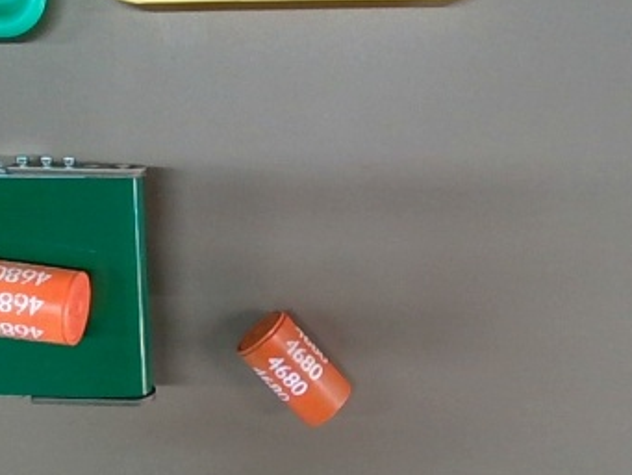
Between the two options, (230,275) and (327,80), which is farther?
(230,275)

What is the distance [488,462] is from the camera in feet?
1.854

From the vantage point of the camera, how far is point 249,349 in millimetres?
497

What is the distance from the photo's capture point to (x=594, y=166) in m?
0.507

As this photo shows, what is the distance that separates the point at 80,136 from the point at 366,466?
0.331m

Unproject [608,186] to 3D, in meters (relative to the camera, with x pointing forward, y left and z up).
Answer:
(0.511, -0.206, 0.035)

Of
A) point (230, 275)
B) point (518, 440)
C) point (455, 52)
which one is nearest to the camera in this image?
point (455, 52)

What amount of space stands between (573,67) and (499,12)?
63 mm

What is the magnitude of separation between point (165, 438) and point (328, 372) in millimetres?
151

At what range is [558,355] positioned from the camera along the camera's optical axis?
54.3 centimetres

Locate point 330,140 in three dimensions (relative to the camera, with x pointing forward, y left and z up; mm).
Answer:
(502, -10, 66)

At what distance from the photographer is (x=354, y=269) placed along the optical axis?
0.525 meters

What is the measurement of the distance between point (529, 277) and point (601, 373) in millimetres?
100

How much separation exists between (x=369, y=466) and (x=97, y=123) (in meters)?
0.333

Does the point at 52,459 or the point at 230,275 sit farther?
the point at 52,459

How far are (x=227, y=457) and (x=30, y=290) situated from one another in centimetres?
21.8

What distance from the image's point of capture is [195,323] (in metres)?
0.535

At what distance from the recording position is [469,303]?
1.744 ft

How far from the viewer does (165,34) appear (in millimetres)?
484

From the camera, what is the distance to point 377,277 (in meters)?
0.526

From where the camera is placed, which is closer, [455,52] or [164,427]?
[455,52]

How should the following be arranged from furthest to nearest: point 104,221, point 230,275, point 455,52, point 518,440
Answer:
point 518,440 → point 230,275 → point 455,52 → point 104,221

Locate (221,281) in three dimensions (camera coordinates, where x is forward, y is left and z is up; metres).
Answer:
(0.526, 0.070, -0.033)
